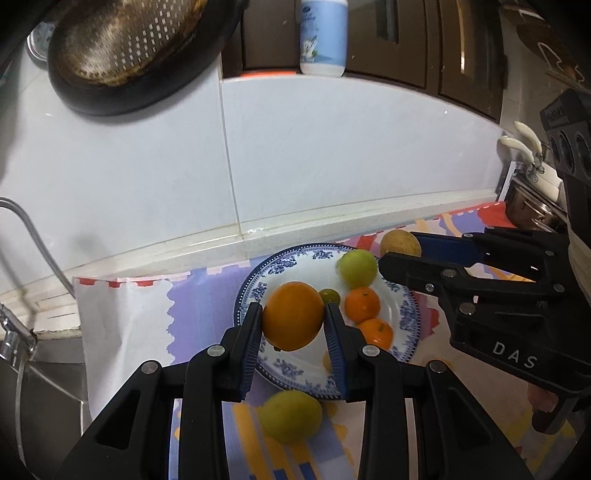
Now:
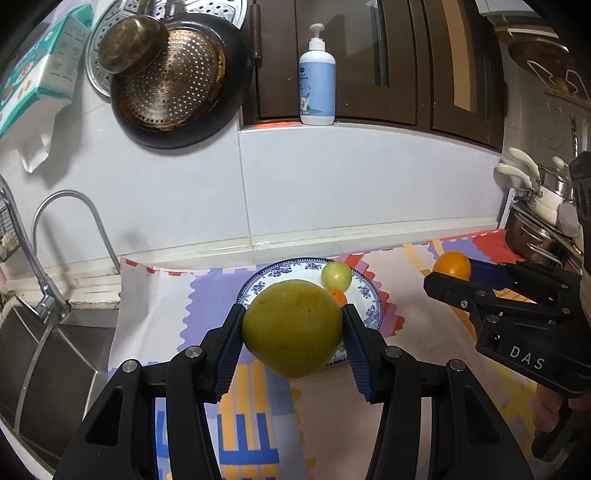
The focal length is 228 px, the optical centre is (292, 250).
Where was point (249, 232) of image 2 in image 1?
[237, 217]
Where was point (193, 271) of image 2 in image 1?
[168, 276]
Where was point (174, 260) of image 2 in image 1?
[142, 265]
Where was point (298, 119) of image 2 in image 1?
[296, 69]
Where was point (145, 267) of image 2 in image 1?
[106, 283]
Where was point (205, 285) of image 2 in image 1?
[187, 294]
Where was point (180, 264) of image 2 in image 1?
[151, 269]
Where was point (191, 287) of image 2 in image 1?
[169, 298]
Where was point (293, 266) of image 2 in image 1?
[297, 256]
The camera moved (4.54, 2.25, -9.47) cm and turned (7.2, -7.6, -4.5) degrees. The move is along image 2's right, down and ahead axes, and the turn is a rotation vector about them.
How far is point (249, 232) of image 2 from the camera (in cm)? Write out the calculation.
Match in image 1: (237, 217)
Lens distortion: small
With the camera's turn undone = (237, 217) rotated by (-7.2, 7.6, 4.5) degrees = (270, 243)
Parallax in x = 270 − 249 = 21 px
Pixels from centre = 270 − 292 = -22 px
Depth = (focal length × move right − pixels from centre × move ahead) / parallax = (228 × 4.54 − (-22) × (-9.47)) / 21 = (1035.12 − 208.34) / 21 = 826.78 / 21 = 39.4 cm
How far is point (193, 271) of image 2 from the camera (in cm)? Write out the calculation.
Match in image 1: (168, 276)
Lens distortion: too large to triangulate
Estimated depth ≈ 39.4 cm
